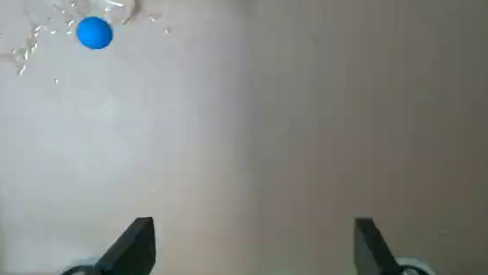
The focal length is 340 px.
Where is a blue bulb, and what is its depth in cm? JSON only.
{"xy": [94, 31], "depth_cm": 34.5}
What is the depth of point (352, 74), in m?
0.54
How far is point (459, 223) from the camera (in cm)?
58.8
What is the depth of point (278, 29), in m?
0.53
